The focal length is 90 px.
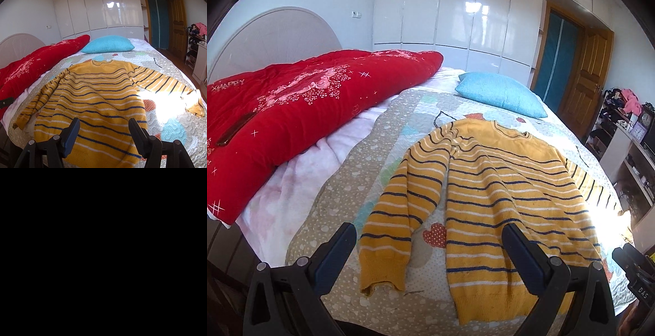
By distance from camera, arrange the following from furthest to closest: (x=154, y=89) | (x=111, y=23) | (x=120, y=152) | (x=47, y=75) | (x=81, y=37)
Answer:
(x=111, y=23) > (x=81, y=37) > (x=47, y=75) > (x=154, y=89) > (x=120, y=152)

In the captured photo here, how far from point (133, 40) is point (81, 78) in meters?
1.02

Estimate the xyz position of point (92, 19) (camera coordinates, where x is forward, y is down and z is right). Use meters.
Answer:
(1.783, -1.543, -0.257)

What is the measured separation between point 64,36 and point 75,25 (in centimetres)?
44.2

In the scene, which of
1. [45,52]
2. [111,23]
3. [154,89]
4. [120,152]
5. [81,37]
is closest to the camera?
[120,152]

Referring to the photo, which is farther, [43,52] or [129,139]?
[43,52]

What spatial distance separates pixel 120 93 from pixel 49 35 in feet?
7.42

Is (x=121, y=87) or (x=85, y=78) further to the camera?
(x=85, y=78)

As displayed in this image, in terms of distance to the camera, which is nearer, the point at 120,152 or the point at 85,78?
the point at 120,152

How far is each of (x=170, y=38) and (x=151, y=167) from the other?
3482 mm

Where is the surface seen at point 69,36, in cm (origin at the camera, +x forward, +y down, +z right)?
(210.4, -130.3, -90.3)

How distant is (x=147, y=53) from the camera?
58.5 centimetres

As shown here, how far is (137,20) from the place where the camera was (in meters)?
1.64

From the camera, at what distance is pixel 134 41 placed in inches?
42.21

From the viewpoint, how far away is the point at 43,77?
553mm

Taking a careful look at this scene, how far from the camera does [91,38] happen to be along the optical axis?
2094 mm

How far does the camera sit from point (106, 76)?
0.40 m

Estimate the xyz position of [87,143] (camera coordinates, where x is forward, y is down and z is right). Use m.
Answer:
(0.173, 0.131, -0.036)

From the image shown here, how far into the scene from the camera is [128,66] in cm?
44.4

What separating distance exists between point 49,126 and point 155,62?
0.58 m

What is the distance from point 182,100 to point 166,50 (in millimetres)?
3060

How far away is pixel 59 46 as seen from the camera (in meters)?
0.79

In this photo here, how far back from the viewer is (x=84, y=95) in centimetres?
31.1
